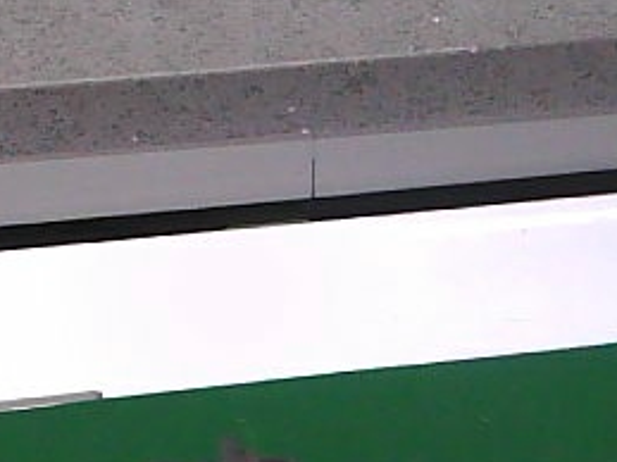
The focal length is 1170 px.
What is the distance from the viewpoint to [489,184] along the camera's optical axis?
631 mm

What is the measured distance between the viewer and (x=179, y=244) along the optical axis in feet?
1.978

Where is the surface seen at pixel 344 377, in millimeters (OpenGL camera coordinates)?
(13, -53, -426)

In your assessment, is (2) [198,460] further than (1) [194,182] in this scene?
No

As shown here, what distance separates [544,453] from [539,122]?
0.250m

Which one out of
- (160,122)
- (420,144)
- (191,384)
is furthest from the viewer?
(420,144)

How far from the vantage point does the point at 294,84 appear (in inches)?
22.25

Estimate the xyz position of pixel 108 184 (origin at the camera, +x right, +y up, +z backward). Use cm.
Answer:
(-10.3, 2.4, -59.5)

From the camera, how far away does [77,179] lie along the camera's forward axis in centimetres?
59.1

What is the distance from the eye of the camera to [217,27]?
0.590 meters

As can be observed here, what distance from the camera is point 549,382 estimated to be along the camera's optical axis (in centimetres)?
42.3

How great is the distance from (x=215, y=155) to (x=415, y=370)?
0.673ft

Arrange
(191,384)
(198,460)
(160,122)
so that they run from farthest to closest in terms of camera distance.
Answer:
(160,122) > (191,384) > (198,460)

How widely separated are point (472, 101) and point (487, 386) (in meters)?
0.204

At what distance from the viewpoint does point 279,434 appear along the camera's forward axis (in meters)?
0.405

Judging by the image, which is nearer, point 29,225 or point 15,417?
point 15,417

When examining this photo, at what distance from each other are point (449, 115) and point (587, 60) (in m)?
0.069

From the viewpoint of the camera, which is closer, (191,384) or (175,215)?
(191,384)

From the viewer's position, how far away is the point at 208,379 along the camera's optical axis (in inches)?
20.63

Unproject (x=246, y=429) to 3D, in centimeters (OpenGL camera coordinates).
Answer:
(-2.2, -7.0, -40.7)

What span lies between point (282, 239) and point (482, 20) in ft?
0.482

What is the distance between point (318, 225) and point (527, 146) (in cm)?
11.5

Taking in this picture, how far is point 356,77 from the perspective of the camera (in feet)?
1.864
